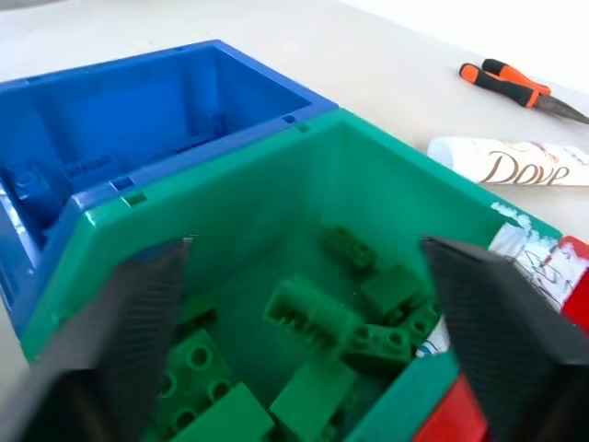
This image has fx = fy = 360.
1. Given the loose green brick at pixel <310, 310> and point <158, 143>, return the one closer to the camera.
The loose green brick at pixel <310, 310>
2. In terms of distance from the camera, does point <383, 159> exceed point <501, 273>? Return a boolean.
True
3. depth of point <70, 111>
Roughly 21.1 cm
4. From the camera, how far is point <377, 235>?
Roughly 20.5 cm
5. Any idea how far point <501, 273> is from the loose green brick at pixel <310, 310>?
Roughly 8.7 cm
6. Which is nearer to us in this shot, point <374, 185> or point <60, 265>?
Point <60, 265>
